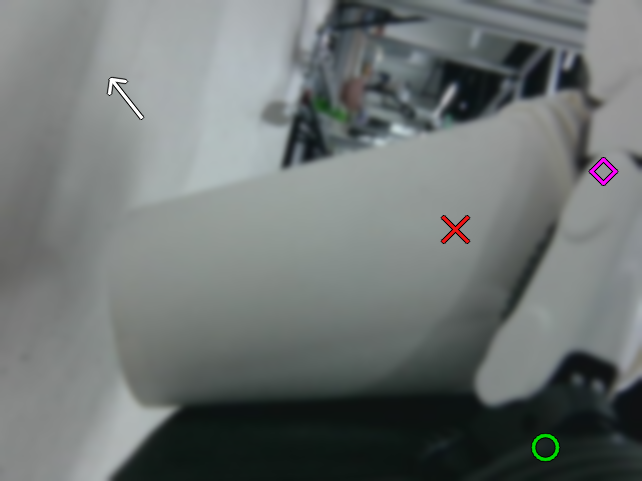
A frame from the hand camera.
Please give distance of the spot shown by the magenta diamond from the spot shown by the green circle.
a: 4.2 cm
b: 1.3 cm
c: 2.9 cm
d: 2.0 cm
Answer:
a: 4.2 cm
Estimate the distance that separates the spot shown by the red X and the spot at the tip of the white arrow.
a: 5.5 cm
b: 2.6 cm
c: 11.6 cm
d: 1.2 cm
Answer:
c: 11.6 cm
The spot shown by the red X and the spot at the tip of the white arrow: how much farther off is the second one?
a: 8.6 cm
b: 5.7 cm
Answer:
b: 5.7 cm
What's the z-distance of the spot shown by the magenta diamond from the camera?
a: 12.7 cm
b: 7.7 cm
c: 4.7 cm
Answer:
b: 7.7 cm
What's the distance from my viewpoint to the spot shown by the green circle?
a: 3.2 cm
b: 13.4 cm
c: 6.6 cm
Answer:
c: 6.6 cm
